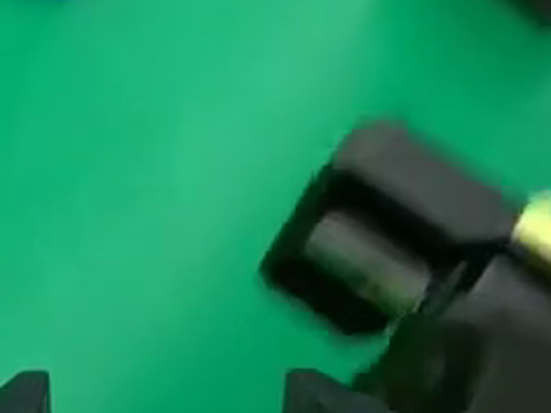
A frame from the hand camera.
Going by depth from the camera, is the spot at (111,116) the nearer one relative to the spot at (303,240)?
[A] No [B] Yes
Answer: A
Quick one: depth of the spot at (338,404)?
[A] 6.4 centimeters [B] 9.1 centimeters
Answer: B
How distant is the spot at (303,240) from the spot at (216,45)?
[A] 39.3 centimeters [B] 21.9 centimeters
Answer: B
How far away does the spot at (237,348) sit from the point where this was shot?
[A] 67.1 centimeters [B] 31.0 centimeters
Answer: B
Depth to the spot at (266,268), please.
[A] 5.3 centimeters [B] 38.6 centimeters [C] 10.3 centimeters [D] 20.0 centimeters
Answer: D
